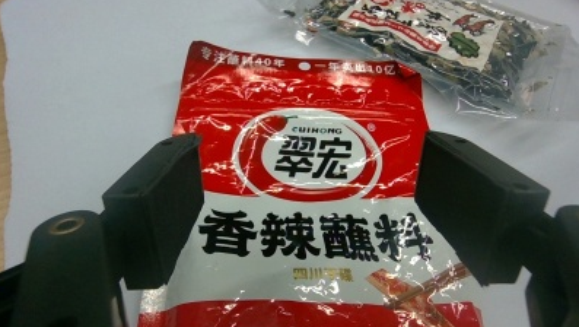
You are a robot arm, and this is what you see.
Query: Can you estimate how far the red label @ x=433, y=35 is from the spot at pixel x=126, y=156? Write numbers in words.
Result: Two hundred forty millimetres.
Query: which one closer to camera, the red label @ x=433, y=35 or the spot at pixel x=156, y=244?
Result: The spot at pixel x=156, y=244.
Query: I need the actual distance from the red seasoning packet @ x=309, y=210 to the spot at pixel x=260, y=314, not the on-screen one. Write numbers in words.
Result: Fifty-eight millimetres.
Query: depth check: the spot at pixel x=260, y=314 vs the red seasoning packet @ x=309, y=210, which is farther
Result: The red seasoning packet @ x=309, y=210.
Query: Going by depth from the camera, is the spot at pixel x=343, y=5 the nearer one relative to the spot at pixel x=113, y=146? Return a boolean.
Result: False
